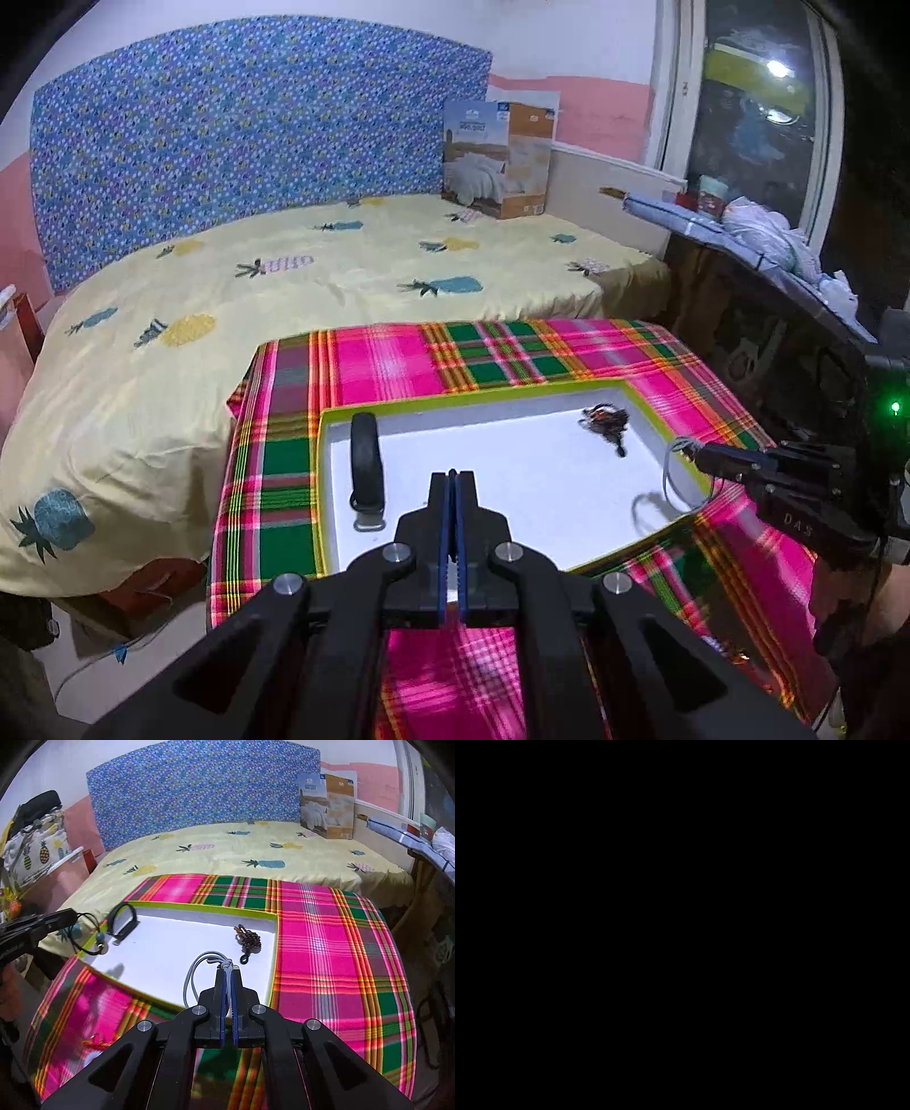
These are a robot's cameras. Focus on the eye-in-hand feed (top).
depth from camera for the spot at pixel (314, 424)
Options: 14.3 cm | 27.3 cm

27.3 cm

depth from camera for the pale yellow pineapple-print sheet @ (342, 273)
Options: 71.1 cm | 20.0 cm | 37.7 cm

71.1 cm

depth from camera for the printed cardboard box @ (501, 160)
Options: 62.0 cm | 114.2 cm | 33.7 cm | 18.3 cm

114.2 cm

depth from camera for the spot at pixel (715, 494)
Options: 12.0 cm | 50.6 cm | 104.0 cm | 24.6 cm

24.6 cm

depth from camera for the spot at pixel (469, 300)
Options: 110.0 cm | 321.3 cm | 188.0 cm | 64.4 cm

64.4 cm

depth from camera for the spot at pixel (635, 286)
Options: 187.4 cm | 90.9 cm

90.9 cm

